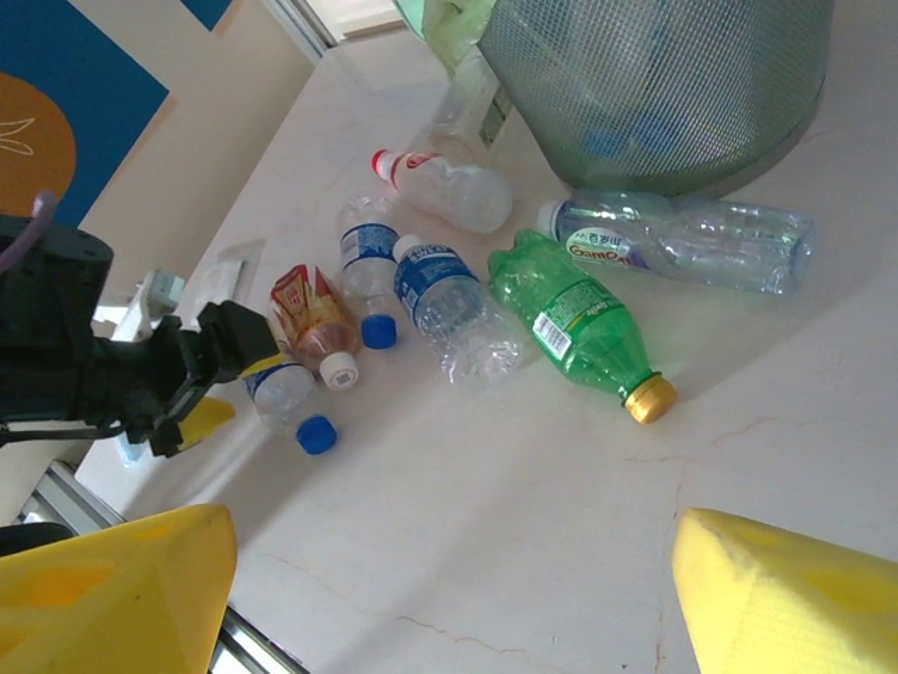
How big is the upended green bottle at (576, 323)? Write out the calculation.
Physical size ≈ 15.8 cm
Edge pixels: (505, 251), (665, 412)
Size in the image = √((665 − 505)² + (412 − 251)²) = 227 px
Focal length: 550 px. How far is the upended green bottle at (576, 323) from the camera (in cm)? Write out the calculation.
Distance = focal length × physical size / size in the image = 550 × 15.8 / 227 = 38.3 cm
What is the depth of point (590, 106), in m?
0.342
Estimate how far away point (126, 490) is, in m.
0.599
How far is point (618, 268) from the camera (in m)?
0.416
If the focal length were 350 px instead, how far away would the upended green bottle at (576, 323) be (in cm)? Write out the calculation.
Distance = focal length × physical size / size in the image = 350 × 15.8 / 227 = 24.4 cm
